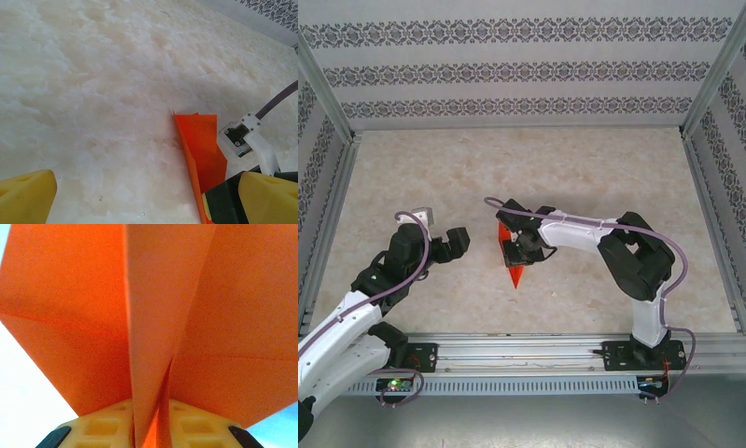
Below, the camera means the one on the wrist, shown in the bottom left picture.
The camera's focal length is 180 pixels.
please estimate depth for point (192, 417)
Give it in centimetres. Around 7.1 cm.
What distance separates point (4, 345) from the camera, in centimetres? Around 11.5 cm.
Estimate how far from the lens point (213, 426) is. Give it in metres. Around 0.065 m.
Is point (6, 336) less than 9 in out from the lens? Yes.
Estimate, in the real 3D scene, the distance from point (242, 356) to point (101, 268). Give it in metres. Around 0.072 m.
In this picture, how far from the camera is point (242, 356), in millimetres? Around 77 mm.
